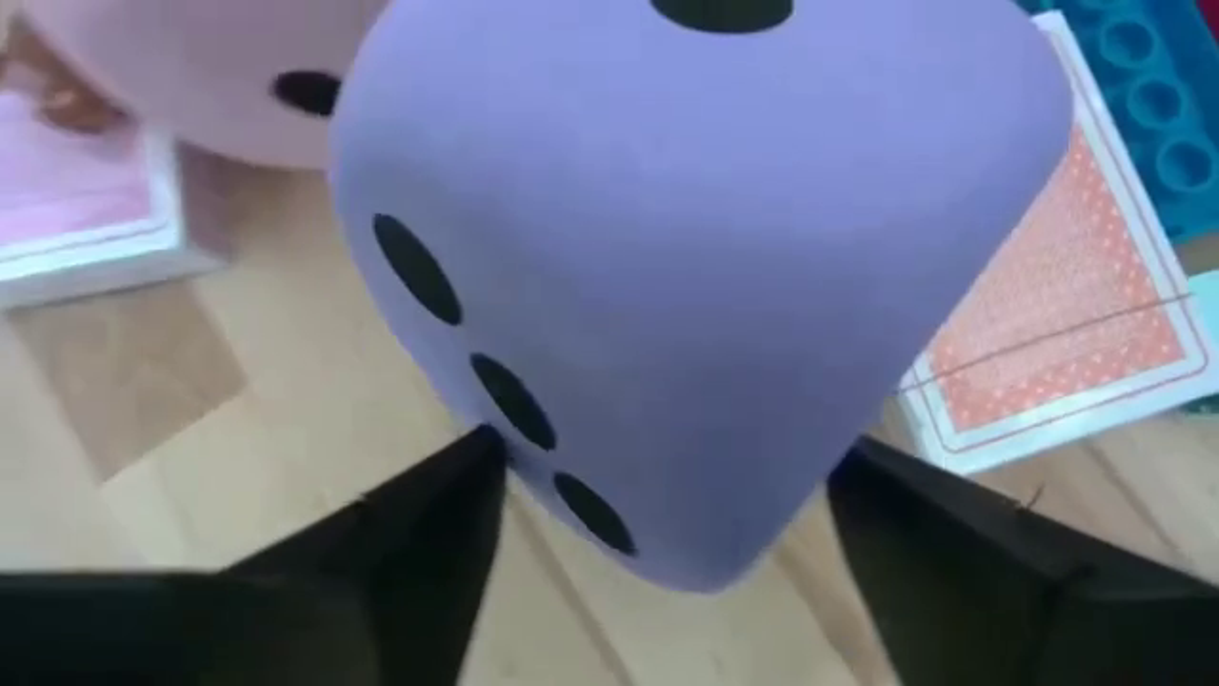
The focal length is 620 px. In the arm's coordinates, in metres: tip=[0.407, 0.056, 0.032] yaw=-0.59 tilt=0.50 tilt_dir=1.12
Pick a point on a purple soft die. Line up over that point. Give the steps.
Purple soft die: pixel (682, 202)
Where the gripper would land: (670, 451)
Offset right in the image: about 0.001 m
Offset up in the image: about 0.024 m
Image right, in the arm's axes = (cos(yaw), sin(yaw)) = (cos(-0.59), sin(-0.59)) = (0.831, -0.556)
Image up, in the arm's axes = (-sin(yaw), cos(yaw)) = (0.556, 0.831)
Move = offset right * image right + offset up * image up = 0.001 * (0.831, -0.556) + 0.024 * (0.556, 0.831) = (0.014, 0.019) m
New position = tip + move = (0.407, 0.056) + (0.014, 0.019) = (0.421, 0.075) m
Distance to move = sqrt(0.014^2 + 0.019^2) = 0.024 m
Lined up already (within 0.02 m)? 0.024 >= 0.02, so no
